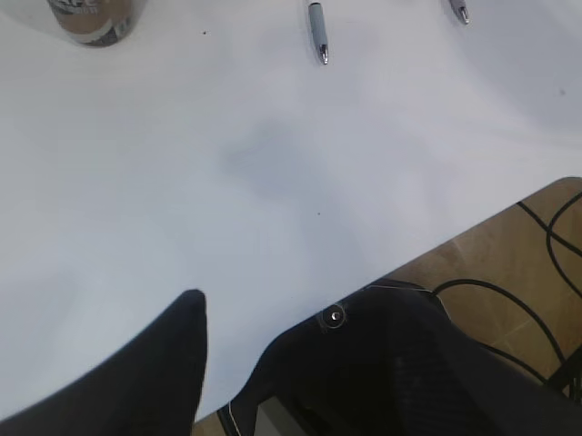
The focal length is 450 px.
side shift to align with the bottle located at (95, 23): Left 6 in
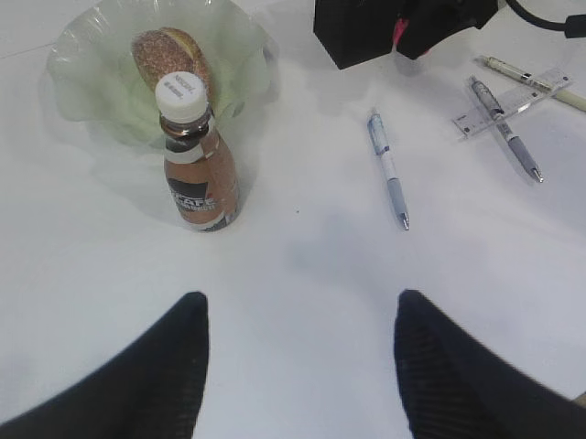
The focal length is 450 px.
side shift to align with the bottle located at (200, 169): Left 3 in
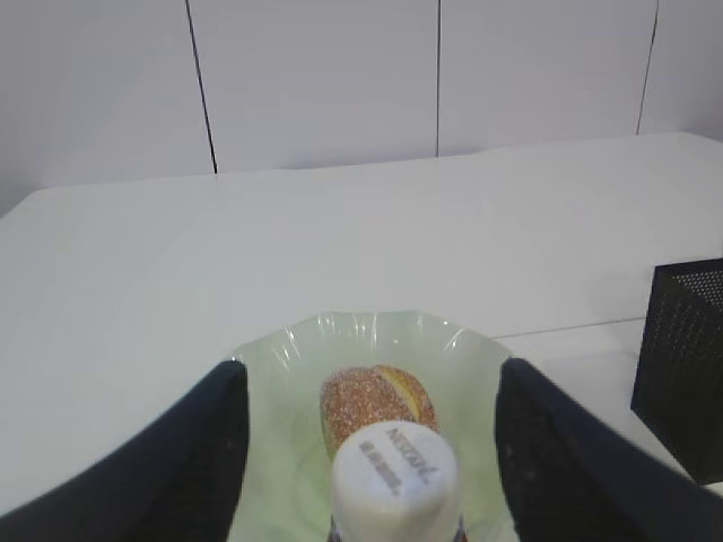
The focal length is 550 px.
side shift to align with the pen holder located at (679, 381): Right 7 in
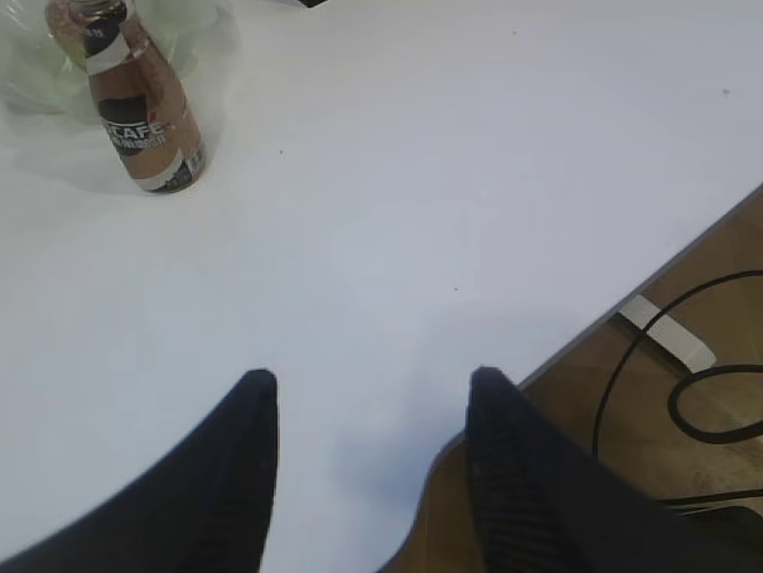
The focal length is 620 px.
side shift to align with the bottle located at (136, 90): Left 6 in
